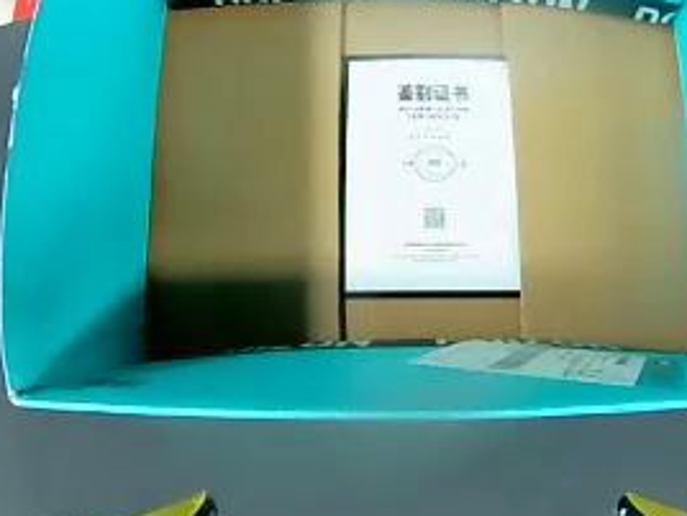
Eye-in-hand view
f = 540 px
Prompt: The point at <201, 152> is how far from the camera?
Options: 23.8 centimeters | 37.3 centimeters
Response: 37.3 centimeters

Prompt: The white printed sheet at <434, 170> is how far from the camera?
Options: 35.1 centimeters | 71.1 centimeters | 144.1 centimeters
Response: 35.1 centimeters

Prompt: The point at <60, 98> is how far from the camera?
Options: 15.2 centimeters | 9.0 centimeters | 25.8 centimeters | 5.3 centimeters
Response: 25.8 centimeters

